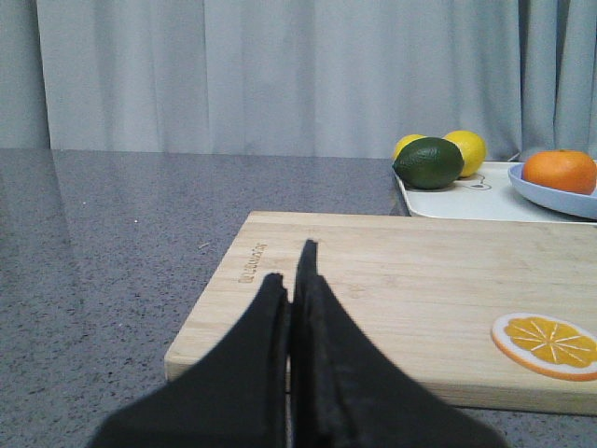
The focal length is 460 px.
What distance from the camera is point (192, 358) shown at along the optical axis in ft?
0.800

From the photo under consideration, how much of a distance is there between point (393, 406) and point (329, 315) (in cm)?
3.2

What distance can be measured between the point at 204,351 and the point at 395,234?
219 mm

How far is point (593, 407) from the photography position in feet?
0.741

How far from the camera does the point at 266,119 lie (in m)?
0.785

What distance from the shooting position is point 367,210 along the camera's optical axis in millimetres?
524

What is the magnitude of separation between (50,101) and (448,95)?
675mm

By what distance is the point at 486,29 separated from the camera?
71.5cm

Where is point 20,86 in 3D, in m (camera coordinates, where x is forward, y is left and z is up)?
(0.795, 0.480, 0.201)

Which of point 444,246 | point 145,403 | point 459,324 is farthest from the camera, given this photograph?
point 444,246

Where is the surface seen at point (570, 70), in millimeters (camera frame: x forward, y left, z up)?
(728, -428, 209)

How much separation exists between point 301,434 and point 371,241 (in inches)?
12.54

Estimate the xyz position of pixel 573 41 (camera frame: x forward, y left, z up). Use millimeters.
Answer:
(713, -424, 250)

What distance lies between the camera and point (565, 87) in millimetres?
739

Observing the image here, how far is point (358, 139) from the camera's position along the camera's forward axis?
2.579 feet

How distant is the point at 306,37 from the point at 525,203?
41.6cm

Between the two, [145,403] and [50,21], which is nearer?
[145,403]

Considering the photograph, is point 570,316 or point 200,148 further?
point 200,148

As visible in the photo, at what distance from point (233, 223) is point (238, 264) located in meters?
0.134

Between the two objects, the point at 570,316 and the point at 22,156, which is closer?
the point at 570,316

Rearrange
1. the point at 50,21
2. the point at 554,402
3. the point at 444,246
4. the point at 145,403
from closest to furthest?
the point at 145,403 < the point at 554,402 < the point at 444,246 < the point at 50,21

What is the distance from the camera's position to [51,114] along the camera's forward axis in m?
0.805

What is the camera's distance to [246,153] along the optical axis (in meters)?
0.807
